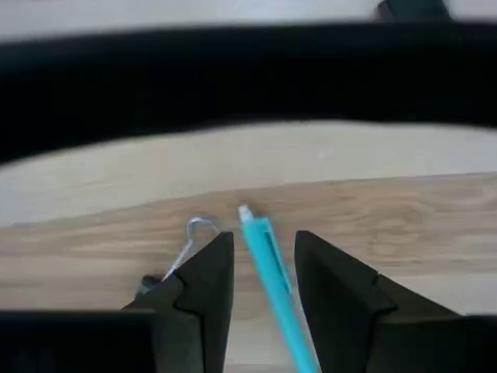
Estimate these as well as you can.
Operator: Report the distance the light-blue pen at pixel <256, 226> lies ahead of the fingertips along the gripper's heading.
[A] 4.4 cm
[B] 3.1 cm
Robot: [A] 4.4 cm
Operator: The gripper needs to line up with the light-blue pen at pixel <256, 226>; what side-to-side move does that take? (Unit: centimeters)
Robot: left 0.1 cm
